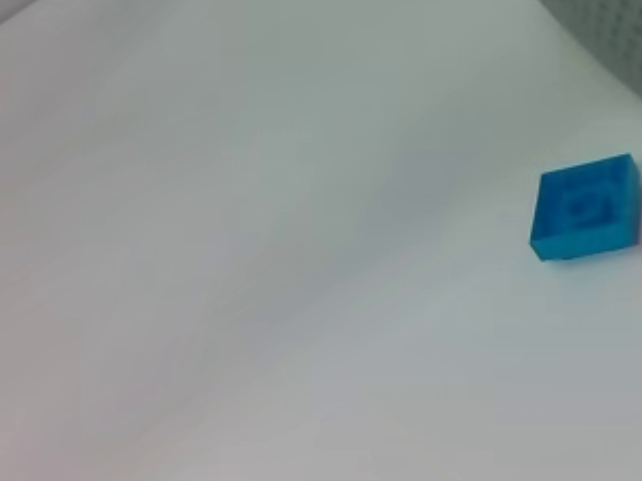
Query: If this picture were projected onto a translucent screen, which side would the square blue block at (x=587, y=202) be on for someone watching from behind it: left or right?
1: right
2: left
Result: 2
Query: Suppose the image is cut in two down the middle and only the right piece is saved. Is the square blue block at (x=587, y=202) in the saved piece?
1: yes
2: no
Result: 1
